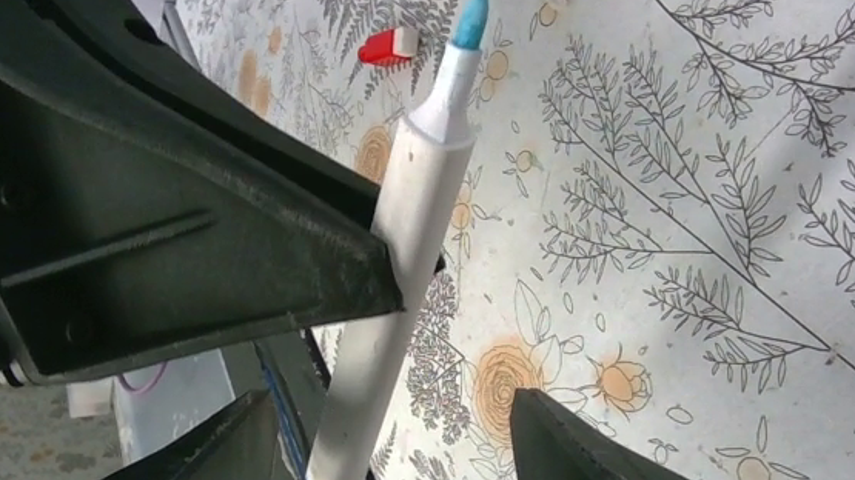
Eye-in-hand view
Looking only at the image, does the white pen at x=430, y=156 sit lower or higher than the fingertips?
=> higher
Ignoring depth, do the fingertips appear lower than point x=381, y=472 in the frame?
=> no
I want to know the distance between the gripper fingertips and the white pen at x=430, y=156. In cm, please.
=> 6.5
